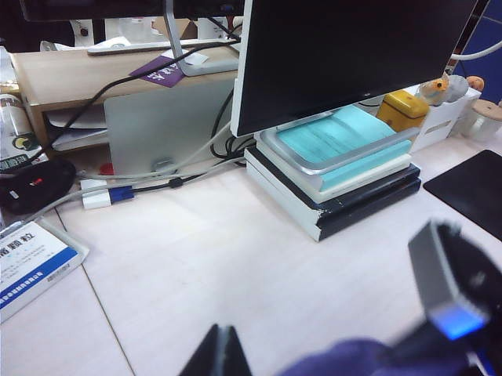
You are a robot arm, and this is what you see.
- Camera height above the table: 425 millimeters.
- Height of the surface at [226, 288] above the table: 0 millimeters.
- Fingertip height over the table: 334 millimeters.
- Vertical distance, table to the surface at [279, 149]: 99 millimeters.
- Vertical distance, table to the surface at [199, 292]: 0 millimeters.
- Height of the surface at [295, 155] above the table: 103 millimeters.
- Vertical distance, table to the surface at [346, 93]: 203 millimeters.
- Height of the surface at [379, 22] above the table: 305 millimeters.
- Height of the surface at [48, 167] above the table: 50 millimeters.
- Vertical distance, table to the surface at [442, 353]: 185 millimeters.
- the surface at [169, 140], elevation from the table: 67 millimeters.
